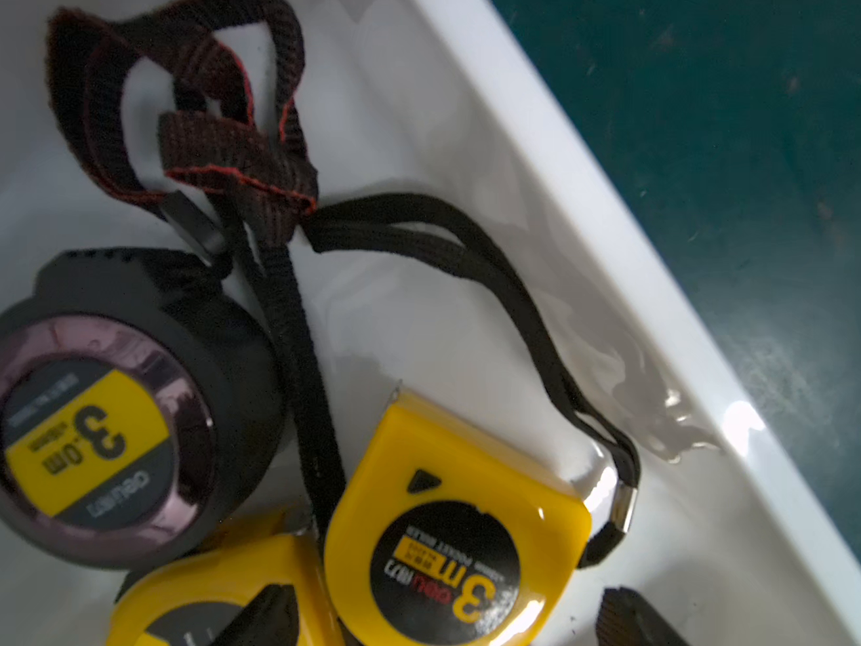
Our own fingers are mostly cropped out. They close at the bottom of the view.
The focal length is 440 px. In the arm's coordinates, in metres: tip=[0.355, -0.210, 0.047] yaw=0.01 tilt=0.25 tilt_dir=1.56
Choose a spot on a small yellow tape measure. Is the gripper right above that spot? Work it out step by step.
Small yellow tape measure: at (458, 528)
Going straight down, the gripper lands at: (450, 585)
Error right in the picture ≈ 0.002 m
Error up in the picture ≈ 0.012 m
Picture right, in the arm's axes = (cos(yaw), sin(yaw)) = (cos(0.01), sin(0.01)) = (1.000, 0.010)
Picture up, in the arm's axes = (-sin(yaw), cos(yaw)) = (-0.010, 1.000)
Move = error right * picture right + error up * picture up = 0.002 * (1.000, 0.010) + 0.012 * (-0.010, 1.000) = (0.002, 0.012) m
Goal = tip + move = (0.355, -0.210) + (0.002, 0.012) = (0.357, -0.198) m
Distance to move = sqrt(0.002^2 + 0.012^2) = 0.012 m
Lined up (within 0.02 m)? 0.012 < 0.02, so yes
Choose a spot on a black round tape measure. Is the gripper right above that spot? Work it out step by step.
Black round tape measure: at (104, 416)
Going straight down, the gripper lands at: (450, 585)
Error right in the picture ≈ -0.068 m
Error up in the picture ≈ 0.042 m
Picture right, in the arm's axes = (cos(yaw), sin(yaw)) = (cos(0.01), sin(0.01)) = (1.000, 0.010)
Picture up, in the arm's axes = (-sin(yaw), cos(yaw)) = (-0.010, 1.000)
Move = error right * picture right + error up * picture up = -0.068 * (1.000, 0.010) + 0.042 * (-0.010, 1.000) = (-0.068, 0.041) m
Goal = tip + move = (0.355, -0.210) + (-0.068, 0.041) = (0.287, -0.169) m
Distance to move = sqrt((-0.068)^2 + 0.041^2) = 0.079 m
Lined up (within 0.02 m)? 0.079 >= 0.02, so no
